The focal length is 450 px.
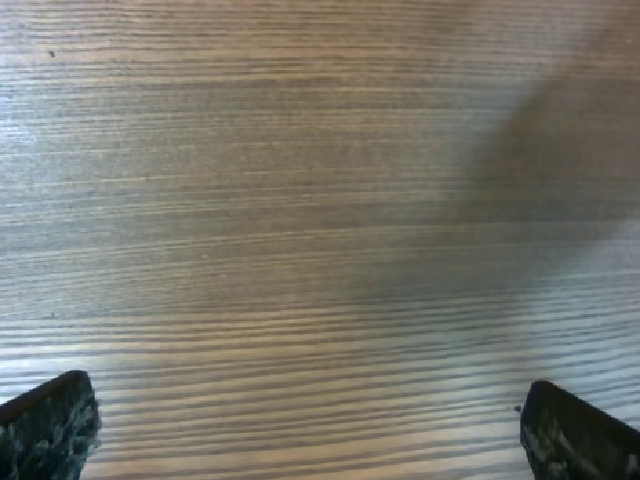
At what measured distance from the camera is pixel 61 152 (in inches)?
8.52

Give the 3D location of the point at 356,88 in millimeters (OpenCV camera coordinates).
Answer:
(19, -79, 233)

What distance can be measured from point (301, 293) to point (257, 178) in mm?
70

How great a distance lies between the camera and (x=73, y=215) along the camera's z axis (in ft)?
0.737

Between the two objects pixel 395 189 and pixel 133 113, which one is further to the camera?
pixel 395 189

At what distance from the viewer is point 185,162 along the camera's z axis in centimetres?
22.8

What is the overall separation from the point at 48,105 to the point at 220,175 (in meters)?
0.086

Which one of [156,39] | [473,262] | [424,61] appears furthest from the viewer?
[473,262]

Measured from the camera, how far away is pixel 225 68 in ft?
0.722

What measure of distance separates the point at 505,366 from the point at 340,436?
0.117 m

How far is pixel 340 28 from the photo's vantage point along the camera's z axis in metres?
0.225

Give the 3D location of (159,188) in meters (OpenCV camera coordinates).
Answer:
(-0.083, -0.027, 0.229)

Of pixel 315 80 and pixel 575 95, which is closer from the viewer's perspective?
pixel 315 80

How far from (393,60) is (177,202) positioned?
13.5 cm

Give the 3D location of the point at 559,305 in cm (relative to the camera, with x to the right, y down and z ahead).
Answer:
(15.4, 4.2, 28.8)

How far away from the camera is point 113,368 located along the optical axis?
248 mm

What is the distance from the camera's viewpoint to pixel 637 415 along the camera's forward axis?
325mm

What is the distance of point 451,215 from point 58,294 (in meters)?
0.220

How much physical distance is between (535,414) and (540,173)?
0.206m

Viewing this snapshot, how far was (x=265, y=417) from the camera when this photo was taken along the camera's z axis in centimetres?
27.2

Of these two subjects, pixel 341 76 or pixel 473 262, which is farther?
pixel 473 262

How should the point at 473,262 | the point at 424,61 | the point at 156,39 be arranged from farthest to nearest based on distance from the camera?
the point at 473,262 → the point at 424,61 → the point at 156,39

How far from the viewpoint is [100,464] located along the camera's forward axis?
26.2cm
